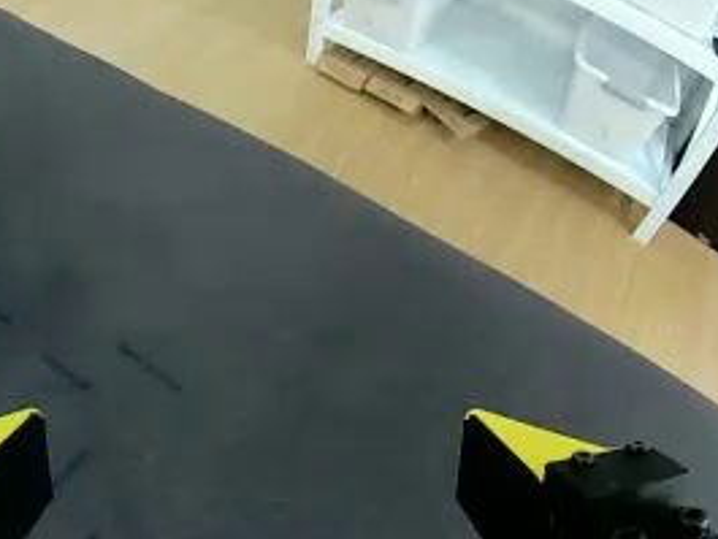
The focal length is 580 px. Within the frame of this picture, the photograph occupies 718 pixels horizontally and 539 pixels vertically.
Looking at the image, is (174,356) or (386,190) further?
(386,190)

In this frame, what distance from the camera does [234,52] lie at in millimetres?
1603

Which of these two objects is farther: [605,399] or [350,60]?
[350,60]

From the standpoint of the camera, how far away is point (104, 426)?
0.268m

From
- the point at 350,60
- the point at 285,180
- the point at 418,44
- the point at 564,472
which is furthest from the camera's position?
the point at 350,60

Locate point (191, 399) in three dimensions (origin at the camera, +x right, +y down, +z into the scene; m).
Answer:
(-0.086, 0.070, 0.287)

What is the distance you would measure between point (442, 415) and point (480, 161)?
1267 mm

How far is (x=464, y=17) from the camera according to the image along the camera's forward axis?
1.592m

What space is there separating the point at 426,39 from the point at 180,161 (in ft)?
4.245

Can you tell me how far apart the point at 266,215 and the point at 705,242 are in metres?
1.537

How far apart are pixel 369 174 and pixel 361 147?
0.100 meters

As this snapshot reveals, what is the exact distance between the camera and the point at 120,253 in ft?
1.084

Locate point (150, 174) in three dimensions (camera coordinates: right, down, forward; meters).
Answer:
(-0.142, -0.064, 0.370)

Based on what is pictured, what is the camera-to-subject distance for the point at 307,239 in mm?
361

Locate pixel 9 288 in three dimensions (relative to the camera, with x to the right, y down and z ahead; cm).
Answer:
(-20.9, 1.5, 30.0)

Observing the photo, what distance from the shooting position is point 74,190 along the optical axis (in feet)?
1.150

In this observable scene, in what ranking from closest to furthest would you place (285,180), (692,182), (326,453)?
(326,453) → (285,180) → (692,182)

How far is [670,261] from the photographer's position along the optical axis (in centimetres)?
138.6

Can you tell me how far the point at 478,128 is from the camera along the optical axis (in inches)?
60.06

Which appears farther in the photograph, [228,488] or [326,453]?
[326,453]

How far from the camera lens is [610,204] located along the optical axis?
1.477 meters

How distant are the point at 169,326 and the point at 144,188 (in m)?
0.109

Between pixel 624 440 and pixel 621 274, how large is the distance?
3.726ft
